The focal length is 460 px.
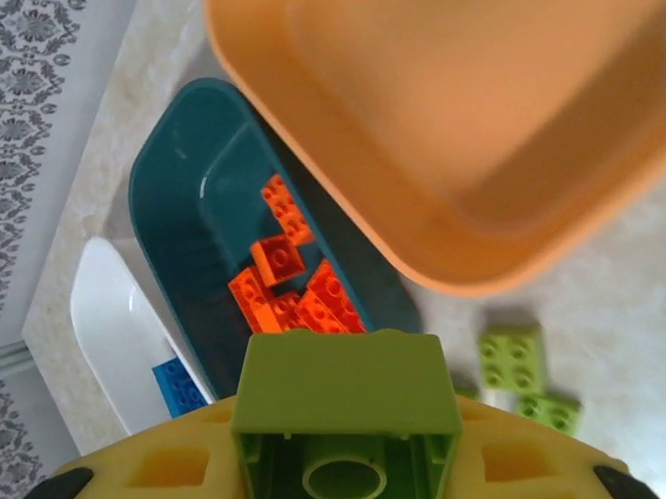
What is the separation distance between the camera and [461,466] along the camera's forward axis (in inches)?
2.58

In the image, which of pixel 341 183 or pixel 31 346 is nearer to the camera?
pixel 341 183

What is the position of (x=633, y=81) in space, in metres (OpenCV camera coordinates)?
(0.134, -0.075, 0.203)

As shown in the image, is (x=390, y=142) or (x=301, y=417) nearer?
(x=301, y=417)

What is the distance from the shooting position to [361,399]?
6.6cm

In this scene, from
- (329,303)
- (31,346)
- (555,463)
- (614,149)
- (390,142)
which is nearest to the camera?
(555,463)

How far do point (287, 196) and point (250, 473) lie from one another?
25.2 centimetres

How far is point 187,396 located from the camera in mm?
437

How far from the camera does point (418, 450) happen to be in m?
0.071

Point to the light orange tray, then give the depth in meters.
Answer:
(297, 133), 0.261 meters

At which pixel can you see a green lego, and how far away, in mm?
[345,409], 65 mm

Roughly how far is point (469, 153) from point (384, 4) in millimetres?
101

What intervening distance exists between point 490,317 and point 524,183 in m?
0.080

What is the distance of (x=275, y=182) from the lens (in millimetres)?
319

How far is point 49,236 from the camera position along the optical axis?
61.9 cm

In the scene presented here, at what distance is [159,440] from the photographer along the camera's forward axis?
7.0 centimetres

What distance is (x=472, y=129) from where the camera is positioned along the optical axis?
0.250 meters

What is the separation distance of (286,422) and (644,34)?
22.7cm

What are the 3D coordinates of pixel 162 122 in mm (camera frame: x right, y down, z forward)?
(-116, -87, 313)
